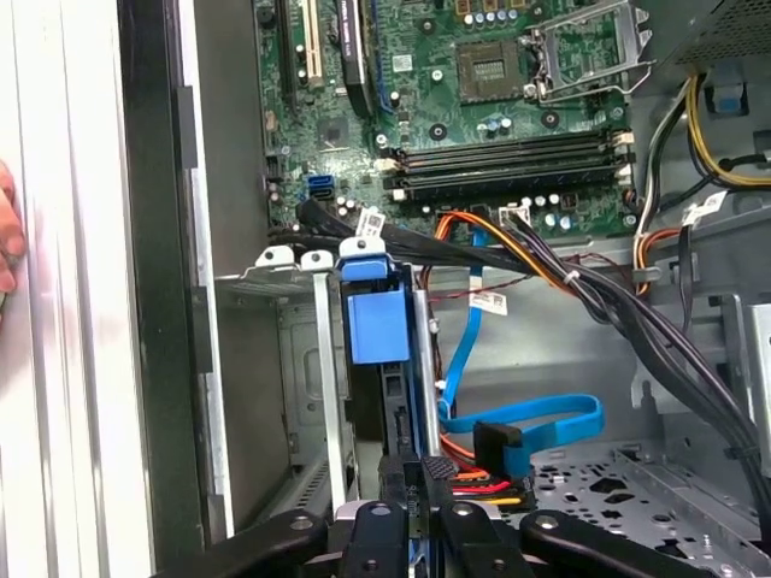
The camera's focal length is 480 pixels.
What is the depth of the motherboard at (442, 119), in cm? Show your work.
Real size ≈ 24.8 cm
Opposite edges: (264, 119), (628, 119)
Size in the image = 628 − 264 = 364 px
Distance = focal length × real size / size in the image = 480 × 24.8 / 364 = 32.7 cm
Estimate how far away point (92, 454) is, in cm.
35.6
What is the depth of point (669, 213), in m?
0.320
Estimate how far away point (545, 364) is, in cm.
33.4
